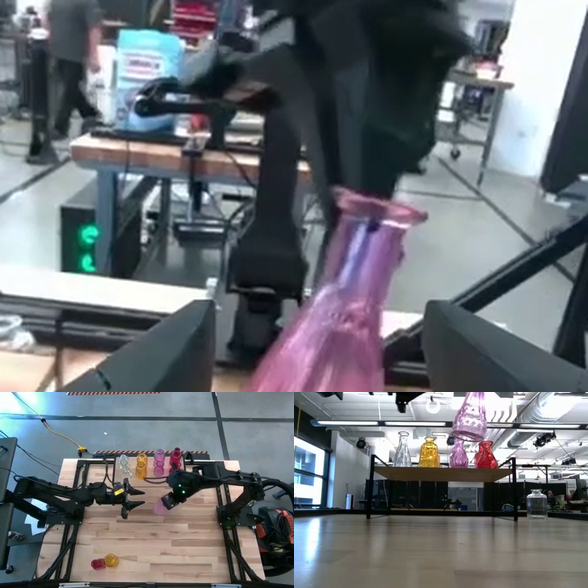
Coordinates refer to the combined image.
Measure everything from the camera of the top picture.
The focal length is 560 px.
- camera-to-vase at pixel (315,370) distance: 185 mm
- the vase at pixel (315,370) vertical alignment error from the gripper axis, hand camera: down: 52 mm
